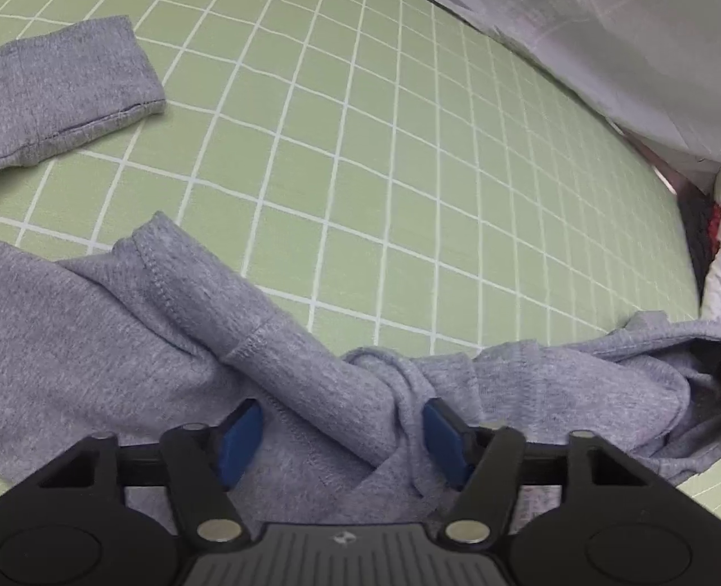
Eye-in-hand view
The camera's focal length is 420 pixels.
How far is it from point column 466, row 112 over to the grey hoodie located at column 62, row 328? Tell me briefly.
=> Best guess: 34 cm.
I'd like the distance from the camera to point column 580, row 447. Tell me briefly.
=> 9 cm.
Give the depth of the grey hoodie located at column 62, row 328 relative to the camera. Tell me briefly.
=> That's 13 cm.
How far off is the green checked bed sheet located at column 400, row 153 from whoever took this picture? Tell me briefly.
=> 28 cm or so.
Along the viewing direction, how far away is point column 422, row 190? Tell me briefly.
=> It's 28 cm away.
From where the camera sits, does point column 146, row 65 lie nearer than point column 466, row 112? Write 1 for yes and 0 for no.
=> 1
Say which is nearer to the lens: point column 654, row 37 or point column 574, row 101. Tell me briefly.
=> Point column 654, row 37, it seems.
